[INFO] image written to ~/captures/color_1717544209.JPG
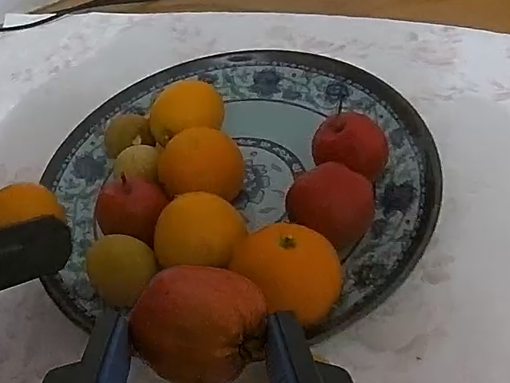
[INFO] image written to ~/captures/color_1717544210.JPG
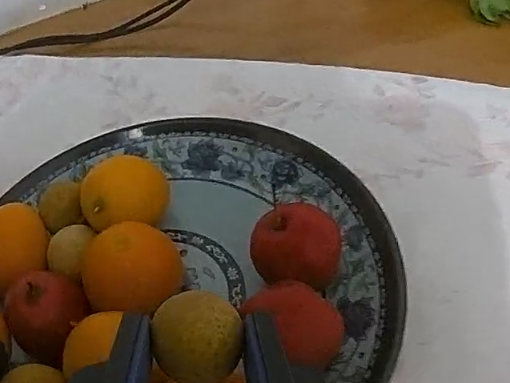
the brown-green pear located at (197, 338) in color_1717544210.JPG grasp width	2.4cm.
